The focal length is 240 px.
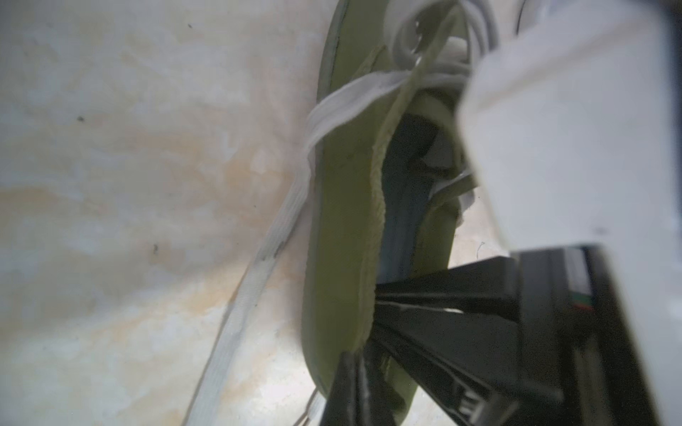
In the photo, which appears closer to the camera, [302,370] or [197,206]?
[197,206]

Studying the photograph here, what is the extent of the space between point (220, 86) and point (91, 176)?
6.6 cm

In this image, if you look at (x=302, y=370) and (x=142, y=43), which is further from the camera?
(x=302, y=370)

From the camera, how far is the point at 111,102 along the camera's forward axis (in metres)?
0.100

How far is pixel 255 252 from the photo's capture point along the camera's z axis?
0.130m

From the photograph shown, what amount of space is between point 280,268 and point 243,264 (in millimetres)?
20

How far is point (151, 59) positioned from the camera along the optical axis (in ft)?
0.345

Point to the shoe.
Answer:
(339,221)

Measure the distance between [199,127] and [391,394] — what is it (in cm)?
16.2

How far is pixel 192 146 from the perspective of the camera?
0.114 meters

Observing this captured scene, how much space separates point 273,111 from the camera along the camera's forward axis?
130 millimetres

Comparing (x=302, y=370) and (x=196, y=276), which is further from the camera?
(x=302, y=370)

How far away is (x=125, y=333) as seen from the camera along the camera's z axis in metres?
0.106

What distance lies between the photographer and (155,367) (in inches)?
4.39

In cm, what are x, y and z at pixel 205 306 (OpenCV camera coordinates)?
(-7.1, 4.0, 12.0)

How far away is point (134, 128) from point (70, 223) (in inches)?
1.73

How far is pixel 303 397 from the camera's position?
14.7 centimetres

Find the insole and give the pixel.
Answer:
(400, 206)

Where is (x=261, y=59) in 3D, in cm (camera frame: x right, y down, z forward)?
(-4.5, -8.1, 12.6)
